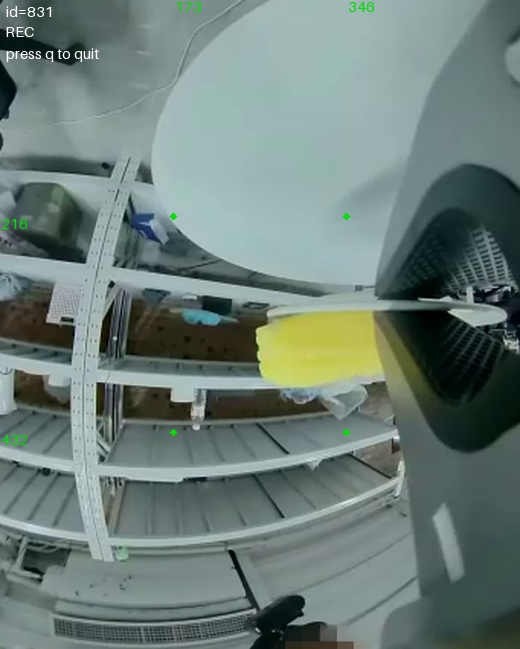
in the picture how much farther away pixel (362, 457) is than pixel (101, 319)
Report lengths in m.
1.483
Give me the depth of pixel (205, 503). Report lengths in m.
1.388
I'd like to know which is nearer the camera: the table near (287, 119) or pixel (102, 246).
table near (287, 119)
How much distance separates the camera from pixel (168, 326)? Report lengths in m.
1.689
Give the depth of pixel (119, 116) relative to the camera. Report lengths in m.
0.675
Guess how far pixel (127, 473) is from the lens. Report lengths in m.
0.929
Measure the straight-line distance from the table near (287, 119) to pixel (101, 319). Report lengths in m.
1.083
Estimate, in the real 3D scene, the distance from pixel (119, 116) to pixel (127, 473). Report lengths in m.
1.602
